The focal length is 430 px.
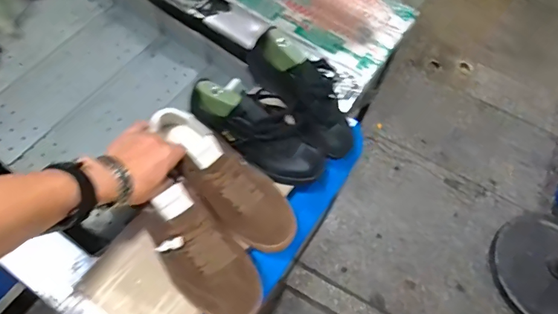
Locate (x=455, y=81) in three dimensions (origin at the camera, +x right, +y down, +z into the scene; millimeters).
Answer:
(726, -312, 1759)

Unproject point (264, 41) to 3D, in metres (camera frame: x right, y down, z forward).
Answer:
(-0.022, -0.180, 0.671)

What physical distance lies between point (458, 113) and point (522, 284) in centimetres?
67.2

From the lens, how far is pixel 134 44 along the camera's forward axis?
2.724 ft

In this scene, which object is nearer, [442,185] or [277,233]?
[277,233]

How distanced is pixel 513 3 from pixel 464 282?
1.368 m

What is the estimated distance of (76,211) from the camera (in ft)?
1.463

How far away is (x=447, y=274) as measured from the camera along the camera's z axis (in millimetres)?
1396

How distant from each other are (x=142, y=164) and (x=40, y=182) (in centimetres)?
13.2

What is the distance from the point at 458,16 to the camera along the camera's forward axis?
207.3 centimetres

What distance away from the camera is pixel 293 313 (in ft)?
4.254

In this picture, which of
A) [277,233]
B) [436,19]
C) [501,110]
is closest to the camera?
[277,233]

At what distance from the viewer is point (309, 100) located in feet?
2.129

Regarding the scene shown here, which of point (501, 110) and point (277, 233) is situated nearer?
point (277, 233)

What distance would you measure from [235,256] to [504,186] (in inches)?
52.94

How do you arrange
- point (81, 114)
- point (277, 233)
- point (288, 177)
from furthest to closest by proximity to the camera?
point (81, 114), point (288, 177), point (277, 233)

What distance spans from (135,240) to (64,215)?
19.7 cm

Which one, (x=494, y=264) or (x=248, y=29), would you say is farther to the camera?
(x=494, y=264)

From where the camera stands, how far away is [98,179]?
0.462 metres

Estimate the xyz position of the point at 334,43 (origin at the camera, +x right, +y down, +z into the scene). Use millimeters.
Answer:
(119, -243, 918)

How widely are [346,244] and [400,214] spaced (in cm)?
23.7

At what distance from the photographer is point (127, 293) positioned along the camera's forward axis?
0.585 m

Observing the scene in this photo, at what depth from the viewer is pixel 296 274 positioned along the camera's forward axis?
1363 mm
